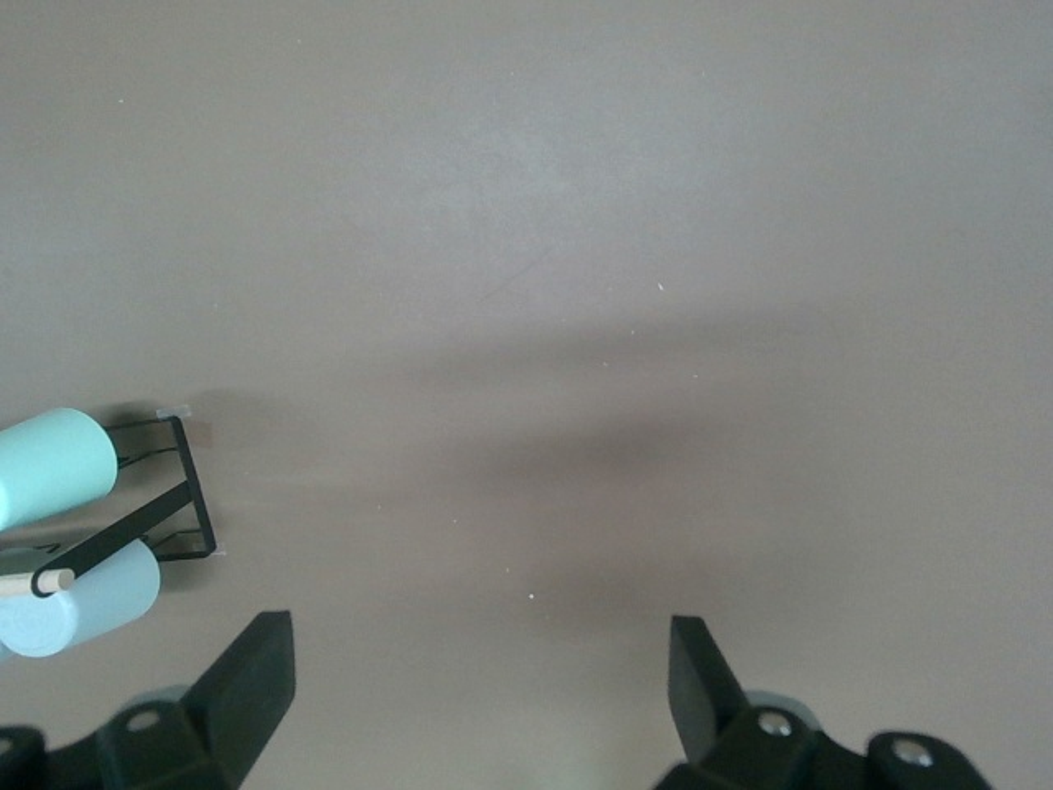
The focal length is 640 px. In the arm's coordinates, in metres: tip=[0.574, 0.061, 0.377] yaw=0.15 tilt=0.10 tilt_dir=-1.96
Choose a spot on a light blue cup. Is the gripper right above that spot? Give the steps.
Light blue cup: pixel (56, 456)
Spot straight below the gripper: (536, 377)
Offset right in the picture: about -0.330 m
Offset up in the picture: about -0.034 m
Picture right, in the arm's axes = (cos(yaw), sin(yaw)) = (cos(0.15), sin(0.15)) = (0.989, 0.149)
Picture up, in the arm's axes = (-sin(yaw), cos(yaw)) = (-0.149, 0.989)
Move = offset right * picture right + offset up * picture up = -0.330 * (0.989, 0.149) + (-0.034) * (-0.149, 0.989) = (-0.321, -0.083) m
New position = tip + move = (0.574, 0.061) + (-0.321, -0.083) = (0.253, -0.022) m
Distance to move = sqrt((-0.321)^2 + (-0.083)^2) = 0.332 m
Lined up (within 0.02 m)? 0.332 >= 0.02, so no
